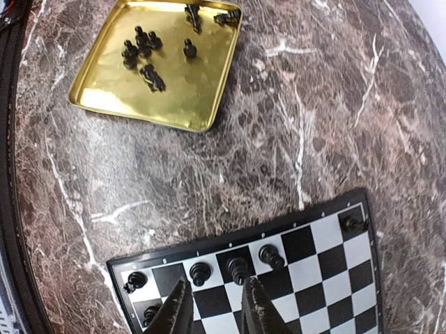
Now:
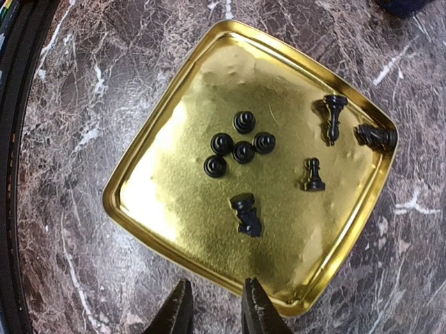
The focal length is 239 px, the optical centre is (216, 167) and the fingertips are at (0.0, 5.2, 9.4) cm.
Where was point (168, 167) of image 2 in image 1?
[105, 72]
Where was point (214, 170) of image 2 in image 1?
[131, 64]
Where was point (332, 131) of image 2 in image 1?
[194, 23]
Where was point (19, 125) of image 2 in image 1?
[13, 95]
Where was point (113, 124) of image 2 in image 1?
[72, 67]
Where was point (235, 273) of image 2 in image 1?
[154, 114]
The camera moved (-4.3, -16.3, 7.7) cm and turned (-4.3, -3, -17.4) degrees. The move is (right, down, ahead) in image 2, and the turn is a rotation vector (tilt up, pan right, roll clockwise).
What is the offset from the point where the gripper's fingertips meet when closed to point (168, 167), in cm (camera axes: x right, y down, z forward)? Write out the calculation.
Same point in image 1: (105, 72)
Lens distortion: too large to triangulate
Estimated depth ≈ 16.7 cm
Right of the camera = (x - centre x) × depth / focal length = (168 - 216) × 16.7 / 239 = -3.4 cm
Down from the camera = (y - centre y) × depth / focal length = (167 - 167) × 16.7 / 239 = 0.0 cm
From the fingertips = (right, down, depth) - fingertips = (-3.4, 0.0, 16.7) - (0.0, 5.2, 9.4) = (-3.4, -5.2, 7.3) cm
If I closed now, would that point be between the fingertips? no
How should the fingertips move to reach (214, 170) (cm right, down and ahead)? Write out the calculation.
Same point in image 1: (131, 64)
Lens distortion: too large to triangulate
Estimated depth ≈ 16.0 cm
Right of the camera = (x - centre x) × depth / focal length = (214 - 216) × 16.0 / 239 = -0.1 cm
Down from the camera = (y - centre y) × depth / focal length = (170 - 167) × 16.0 / 239 = 0.2 cm
From the fingertips = (right, down, depth) - fingertips = (-0.1, 0.2, 16.0) - (0.0, 5.2, 9.4) = (-0.1, -5.0, 6.6) cm
If I closed now, would that point be between the fingertips? no
